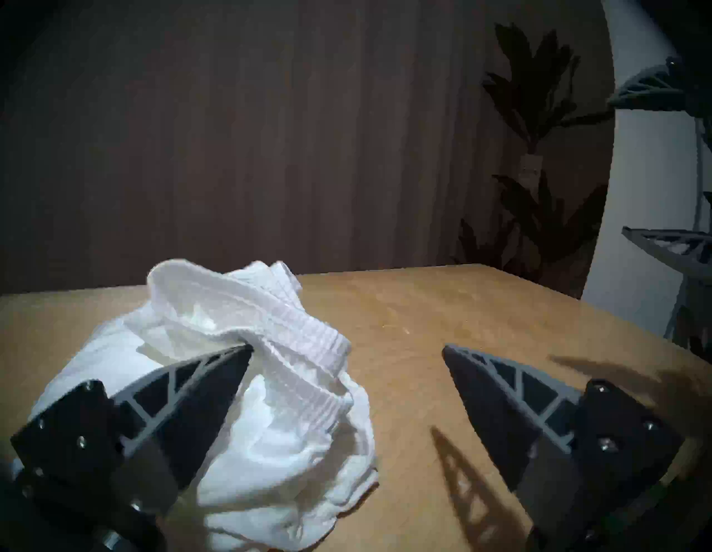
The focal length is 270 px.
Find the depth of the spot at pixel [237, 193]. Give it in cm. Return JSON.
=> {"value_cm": 76.6}
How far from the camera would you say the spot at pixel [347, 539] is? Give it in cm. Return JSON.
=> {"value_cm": 9.0}
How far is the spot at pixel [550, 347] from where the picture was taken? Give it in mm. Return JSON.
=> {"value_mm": 246}
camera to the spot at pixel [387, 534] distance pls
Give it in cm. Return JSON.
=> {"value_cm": 9.3}
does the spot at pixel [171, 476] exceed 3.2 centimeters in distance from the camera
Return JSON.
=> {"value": true}
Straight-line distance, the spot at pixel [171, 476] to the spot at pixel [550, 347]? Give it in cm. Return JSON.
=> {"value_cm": 30.9}
